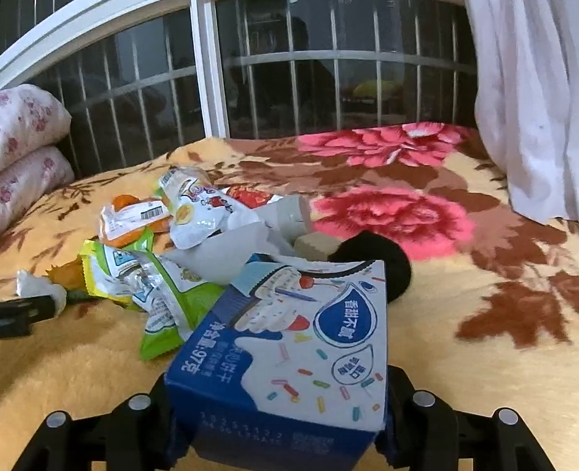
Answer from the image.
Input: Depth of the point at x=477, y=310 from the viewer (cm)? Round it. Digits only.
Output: 18
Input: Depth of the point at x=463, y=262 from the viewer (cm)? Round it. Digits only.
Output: 27
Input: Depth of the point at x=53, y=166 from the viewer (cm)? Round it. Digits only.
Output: 59
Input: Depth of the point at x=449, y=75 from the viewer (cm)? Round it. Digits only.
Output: 65
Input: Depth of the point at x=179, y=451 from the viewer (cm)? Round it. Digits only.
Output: 6
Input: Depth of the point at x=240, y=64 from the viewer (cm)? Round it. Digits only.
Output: 69
